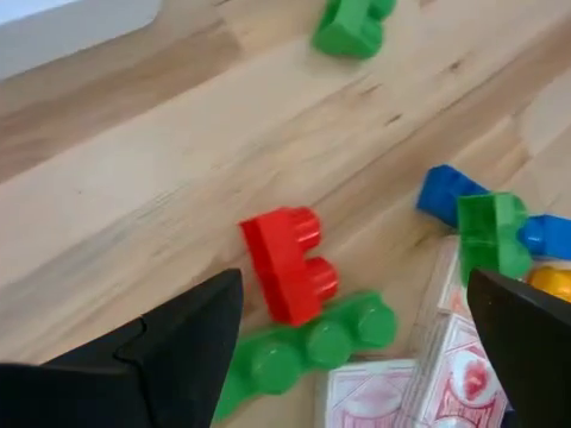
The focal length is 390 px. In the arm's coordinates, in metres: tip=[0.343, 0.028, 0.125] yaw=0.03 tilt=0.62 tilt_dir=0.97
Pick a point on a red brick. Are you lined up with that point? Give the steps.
Red brick: pixel (289, 262)
Spot straight below the gripper: (268, 279)
Error right in the image ≈ 0.010 m
Error up in the image ≈ 0.010 m
Image right, in the arm's axes = (cos(yaw), sin(yaw)) = (cos(0.03), sin(0.03)) = (1.000, 0.030)
Image up, in the arm's axes = (-sin(yaw), cos(yaw)) = (-0.030, 1.000)
Move = error right × image right + error up × image up = 0.010 × (1.000, 0.030) + 0.010 × (-0.030, 1.000) = (0.010, 0.010) m
New position = tip + move = (0.343, 0.028) + (0.010, 0.010) = (0.353, 0.038) m
Distance to move = √(0.010² + 0.010²) = 0.014 m
Lined up (within 0.02 m)? 0.014 < 0.02, so yes
